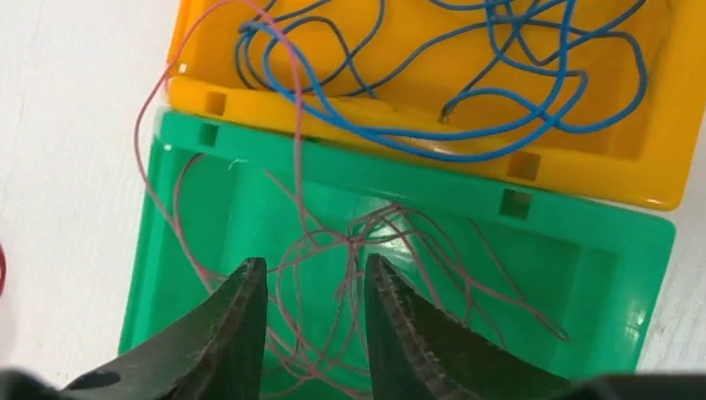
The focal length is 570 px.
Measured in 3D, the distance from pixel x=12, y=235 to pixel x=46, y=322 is 0.052 m.
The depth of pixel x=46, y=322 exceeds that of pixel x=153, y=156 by 0.081 m.
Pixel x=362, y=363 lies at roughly 0.237 m from the camera.
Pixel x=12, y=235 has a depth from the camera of 0.301 m.
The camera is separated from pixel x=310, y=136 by 0.161 m.
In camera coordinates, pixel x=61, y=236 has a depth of 0.291 m.
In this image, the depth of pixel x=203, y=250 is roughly 0.240 m.
